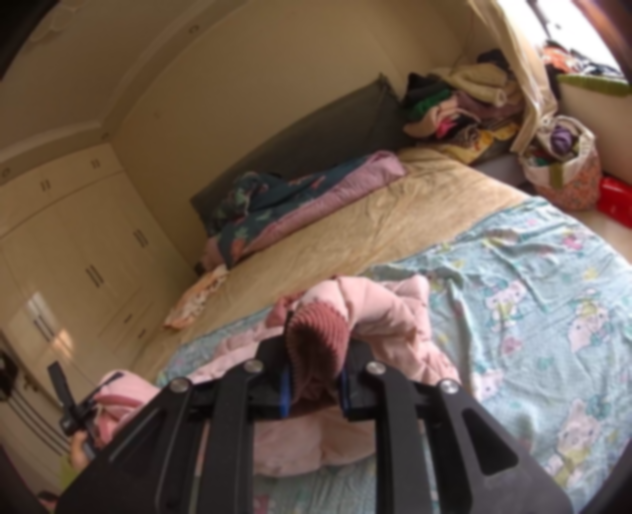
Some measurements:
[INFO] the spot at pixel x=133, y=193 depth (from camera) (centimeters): 235
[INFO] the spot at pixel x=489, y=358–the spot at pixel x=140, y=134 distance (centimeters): 336
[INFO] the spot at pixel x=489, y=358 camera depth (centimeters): 25
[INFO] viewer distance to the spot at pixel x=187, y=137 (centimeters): 207
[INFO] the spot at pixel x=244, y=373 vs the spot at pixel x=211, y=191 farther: spot at pixel x=211, y=191
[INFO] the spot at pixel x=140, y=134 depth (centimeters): 205
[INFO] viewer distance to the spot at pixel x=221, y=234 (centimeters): 160
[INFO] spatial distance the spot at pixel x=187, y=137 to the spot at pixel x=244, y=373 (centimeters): 273
